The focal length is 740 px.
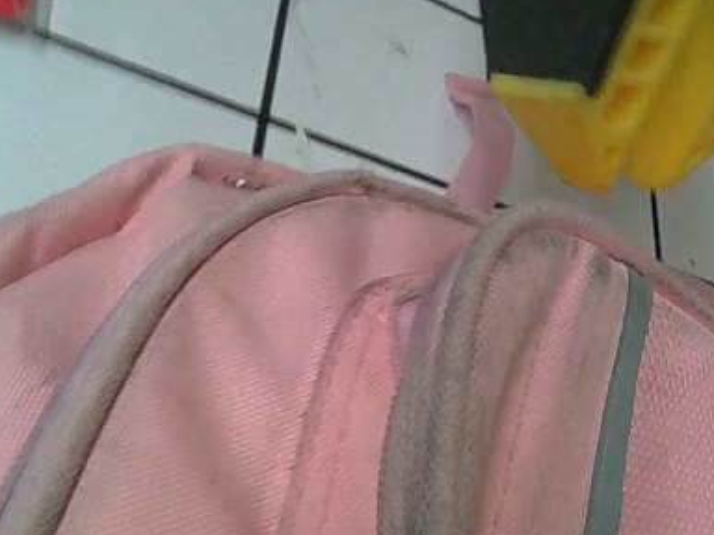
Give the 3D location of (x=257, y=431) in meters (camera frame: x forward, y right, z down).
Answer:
(0.122, -0.016, 0.028)

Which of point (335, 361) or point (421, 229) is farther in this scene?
point (421, 229)

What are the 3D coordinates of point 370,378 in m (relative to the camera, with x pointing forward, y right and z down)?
(0.133, 0.003, 0.020)

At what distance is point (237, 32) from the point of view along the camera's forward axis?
0.949ft

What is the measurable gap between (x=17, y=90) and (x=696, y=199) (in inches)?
12.58

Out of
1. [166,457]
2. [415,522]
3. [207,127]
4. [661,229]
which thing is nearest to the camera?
[415,522]

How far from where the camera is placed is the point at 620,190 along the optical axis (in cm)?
35.6

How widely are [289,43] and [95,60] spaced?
7.6 centimetres

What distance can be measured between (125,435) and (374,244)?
2.56 inches

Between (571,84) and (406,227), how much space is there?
50 mm

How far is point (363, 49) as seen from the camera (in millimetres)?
315

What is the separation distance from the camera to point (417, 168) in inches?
11.90

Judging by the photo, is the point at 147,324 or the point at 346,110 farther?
the point at 346,110

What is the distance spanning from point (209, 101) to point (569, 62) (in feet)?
0.480

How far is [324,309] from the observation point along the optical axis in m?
0.139

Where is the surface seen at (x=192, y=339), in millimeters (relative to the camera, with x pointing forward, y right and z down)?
(125, -28, 12)

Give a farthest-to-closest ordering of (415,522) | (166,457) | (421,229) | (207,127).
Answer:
(207,127), (421,229), (166,457), (415,522)

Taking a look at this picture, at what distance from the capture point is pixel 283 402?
127mm

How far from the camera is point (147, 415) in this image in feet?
0.377

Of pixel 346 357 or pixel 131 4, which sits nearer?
pixel 346 357

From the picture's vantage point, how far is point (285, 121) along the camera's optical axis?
0.282 metres

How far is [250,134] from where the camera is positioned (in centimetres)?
27.3

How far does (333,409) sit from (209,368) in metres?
0.023
